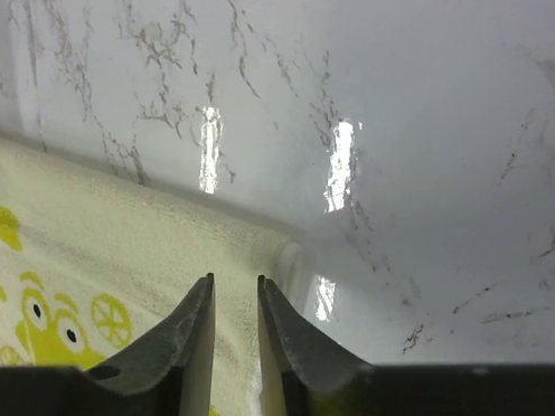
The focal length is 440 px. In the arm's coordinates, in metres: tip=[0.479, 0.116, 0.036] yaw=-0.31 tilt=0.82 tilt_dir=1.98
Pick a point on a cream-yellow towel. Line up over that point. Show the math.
Cream-yellow towel: at (90, 255)
Spot straight below the gripper: (263, 273)
Gap right in the image ≈ -0.107 m
Gap up in the image ≈ -0.015 m, after correcting for the viewing angle (in raw pixels, the point is above the landing spot)
Image right, in the arm's axes = (cos(yaw), sin(yaw)) = (cos(-0.31), sin(-0.31)) = (0.952, -0.305)
Image up, in the arm's axes = (-sin(yaw), cos(yaw)) = (0.305, 0.952)
Move = gap right * image right + gap up * image up = -0.107 * (0.952, -0.305) + (-0.015) * (0.305, 0.952) = (-0.106, 0.018) m
New position = tip + move = (0.479, 0.116) + (-0.106, 0.018) = (0.373, 0.134) m
Distance to move = sqrt((-0.106)^2 + 0.018^2) = 0.108 m
Already lined up (within 0.02 m)? 0.108 >= 0.02, so no
